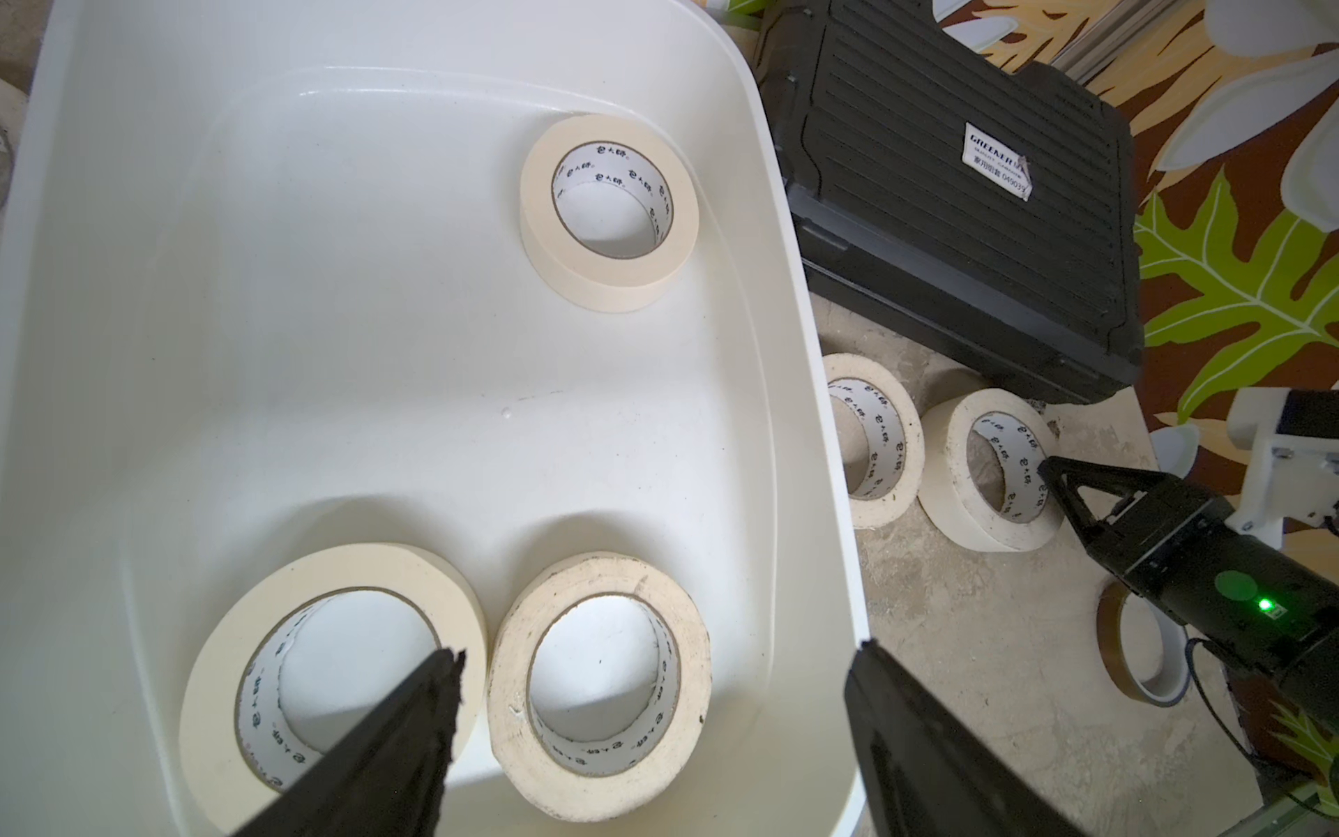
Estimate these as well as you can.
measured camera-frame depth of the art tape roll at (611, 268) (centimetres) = 29.2
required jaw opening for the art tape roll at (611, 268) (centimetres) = 11.6
